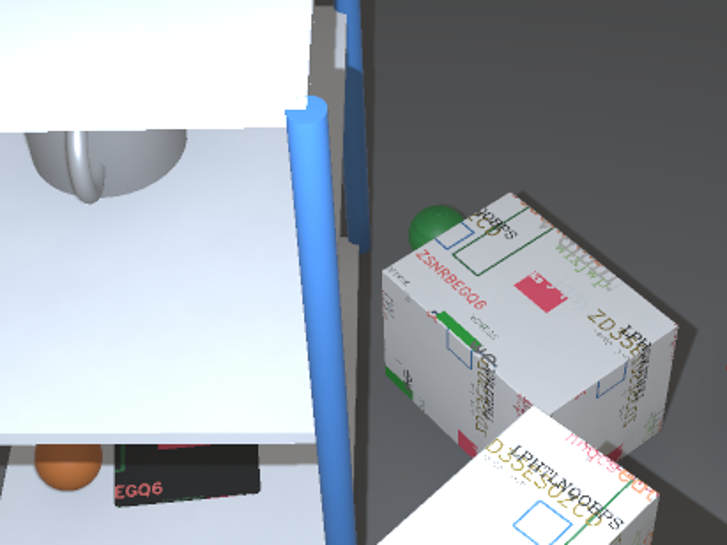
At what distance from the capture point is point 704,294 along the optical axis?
3.408ft

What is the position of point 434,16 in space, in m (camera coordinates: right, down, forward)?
(0.055, -0.197, 1.237)

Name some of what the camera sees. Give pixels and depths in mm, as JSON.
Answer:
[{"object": "card", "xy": [184, 473], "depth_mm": 946}, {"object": "ball", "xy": [68, 464], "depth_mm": 914}, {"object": "box", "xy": [524, 335], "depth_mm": 893}]

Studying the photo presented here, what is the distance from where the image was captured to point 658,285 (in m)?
1.045

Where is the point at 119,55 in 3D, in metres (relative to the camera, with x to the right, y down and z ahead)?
(-0.092, -0.082, 0.602)

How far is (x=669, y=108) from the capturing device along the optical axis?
3.798 ft

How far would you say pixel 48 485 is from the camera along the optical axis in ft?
3.098

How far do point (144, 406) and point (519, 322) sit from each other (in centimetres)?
25.1

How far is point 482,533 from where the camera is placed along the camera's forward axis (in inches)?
22.06

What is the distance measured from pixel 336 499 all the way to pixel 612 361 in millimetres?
205

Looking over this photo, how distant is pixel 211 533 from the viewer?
3.014 ft

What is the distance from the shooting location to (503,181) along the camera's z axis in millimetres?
1114

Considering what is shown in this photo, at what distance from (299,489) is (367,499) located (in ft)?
0.131

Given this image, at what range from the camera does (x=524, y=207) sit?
959mm

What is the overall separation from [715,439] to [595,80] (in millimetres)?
327
